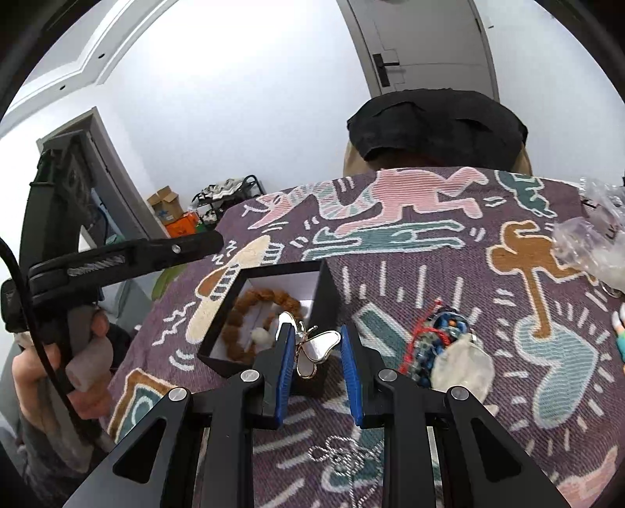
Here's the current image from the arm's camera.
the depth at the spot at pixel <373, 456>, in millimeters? Its depth is about 136 millimeters.
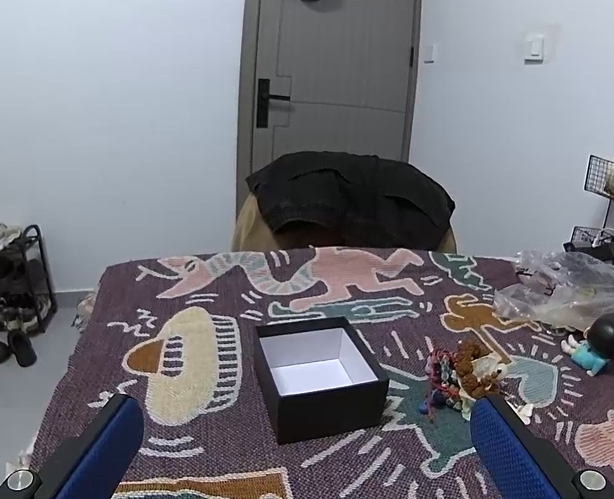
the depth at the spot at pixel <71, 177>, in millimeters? Its depth is about 1590 millimeters.
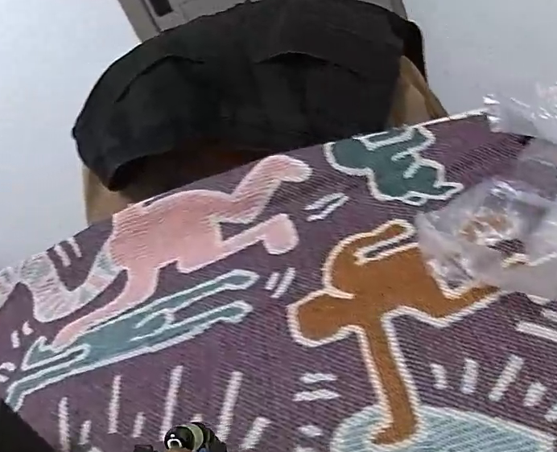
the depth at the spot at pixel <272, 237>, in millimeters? Its depth is about 428 millimeters.
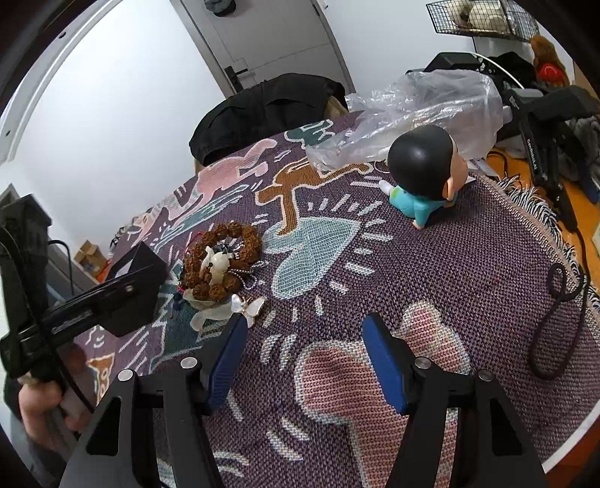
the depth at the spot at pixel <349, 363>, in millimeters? Its depth is about 136 millimeters.
